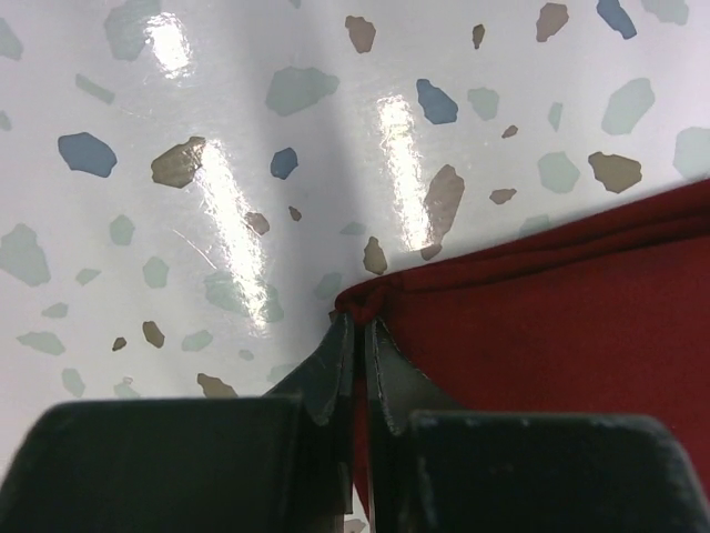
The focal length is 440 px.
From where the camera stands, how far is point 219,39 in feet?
0.391

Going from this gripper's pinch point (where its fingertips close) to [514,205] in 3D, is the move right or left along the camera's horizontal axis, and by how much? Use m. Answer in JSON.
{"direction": "right", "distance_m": 0.051}

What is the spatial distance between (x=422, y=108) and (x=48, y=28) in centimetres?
10.4

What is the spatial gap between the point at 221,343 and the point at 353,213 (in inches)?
2.55

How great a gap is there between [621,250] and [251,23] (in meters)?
0.136

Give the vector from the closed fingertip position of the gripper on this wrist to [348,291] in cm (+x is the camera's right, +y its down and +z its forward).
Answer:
(-0.4, -1.2, 0.0)

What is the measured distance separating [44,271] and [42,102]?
0.168 feet

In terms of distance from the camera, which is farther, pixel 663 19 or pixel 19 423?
pixel 19 423

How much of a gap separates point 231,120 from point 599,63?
11.2 cm

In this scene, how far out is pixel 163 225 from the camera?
13.6cm

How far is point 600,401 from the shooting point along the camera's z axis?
0.165m

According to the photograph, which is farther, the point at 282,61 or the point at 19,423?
the point at 19,423

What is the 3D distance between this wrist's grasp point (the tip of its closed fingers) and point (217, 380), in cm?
5.6

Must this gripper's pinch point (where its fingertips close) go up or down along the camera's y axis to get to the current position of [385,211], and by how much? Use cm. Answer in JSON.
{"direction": "up", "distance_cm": 3.8}

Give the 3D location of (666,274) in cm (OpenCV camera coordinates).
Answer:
(10.4, 0.0, 14.8)

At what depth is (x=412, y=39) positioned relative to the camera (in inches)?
4.88

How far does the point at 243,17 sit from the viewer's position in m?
0.118

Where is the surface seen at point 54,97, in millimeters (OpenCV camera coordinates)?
(-86, -49, 120)

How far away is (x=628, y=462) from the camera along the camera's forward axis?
31mm

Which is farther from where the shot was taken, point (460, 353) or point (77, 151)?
point (460, 353)

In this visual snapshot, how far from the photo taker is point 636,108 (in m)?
0.137

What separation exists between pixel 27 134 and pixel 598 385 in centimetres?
20.5

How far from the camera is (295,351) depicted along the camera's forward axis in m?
0.156

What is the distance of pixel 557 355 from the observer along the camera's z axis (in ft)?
0.516

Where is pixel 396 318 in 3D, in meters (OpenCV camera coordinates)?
(0.011, 0.015, 0.151)
